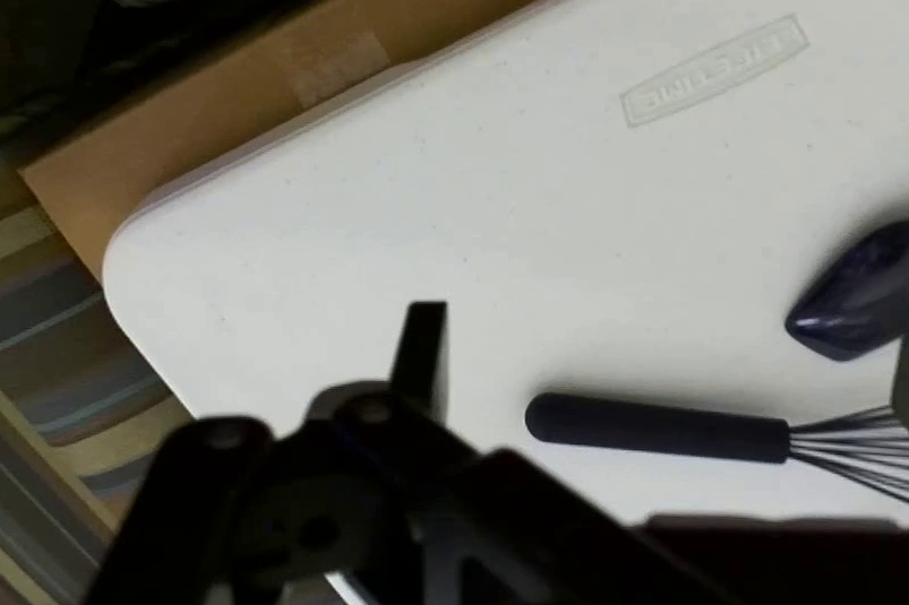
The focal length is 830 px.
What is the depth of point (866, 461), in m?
0.429
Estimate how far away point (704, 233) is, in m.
0.375
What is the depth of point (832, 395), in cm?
41.1
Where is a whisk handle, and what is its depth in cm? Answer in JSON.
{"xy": [568, 420], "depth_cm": 40.6}
